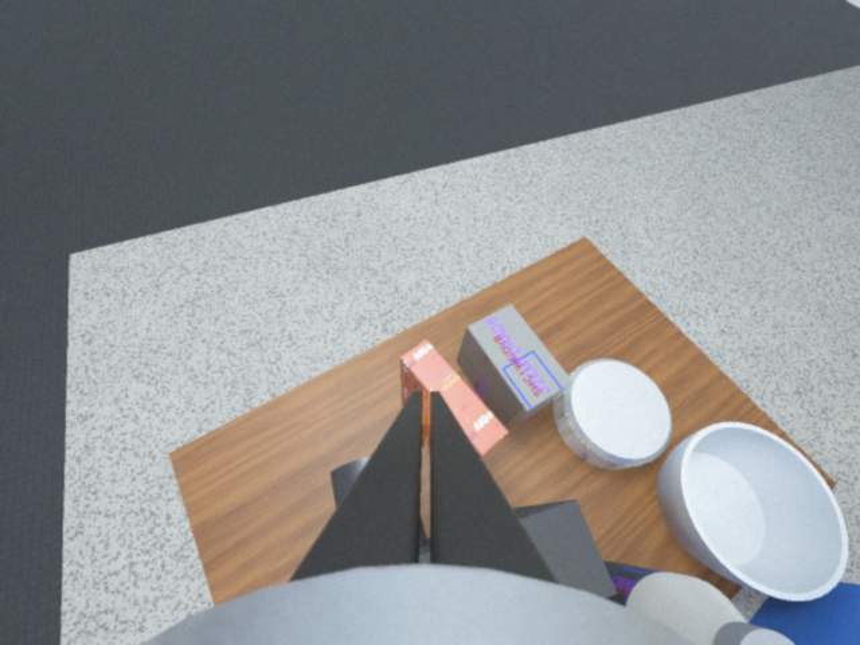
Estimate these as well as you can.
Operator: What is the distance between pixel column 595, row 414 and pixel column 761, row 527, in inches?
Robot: 6.1
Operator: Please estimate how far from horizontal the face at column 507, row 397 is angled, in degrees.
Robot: 89
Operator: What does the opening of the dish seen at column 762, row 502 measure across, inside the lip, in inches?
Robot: 4.0
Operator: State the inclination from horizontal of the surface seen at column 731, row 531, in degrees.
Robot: 0
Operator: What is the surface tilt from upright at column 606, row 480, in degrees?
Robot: 90
